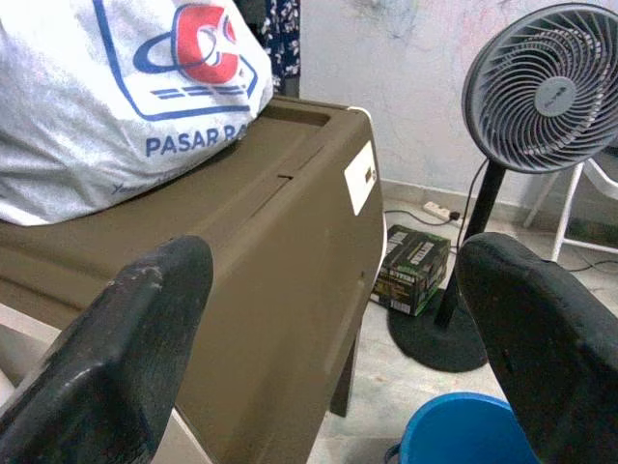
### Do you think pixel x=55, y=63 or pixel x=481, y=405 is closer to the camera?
Pixel x=55, y=63, I think.

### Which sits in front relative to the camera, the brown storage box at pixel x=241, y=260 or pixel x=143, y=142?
The brown storage box at pixel x=241, y=260, by the look of it.

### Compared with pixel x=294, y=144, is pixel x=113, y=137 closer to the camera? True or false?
True.

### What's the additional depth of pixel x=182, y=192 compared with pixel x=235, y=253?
I'd say 8.0cm.

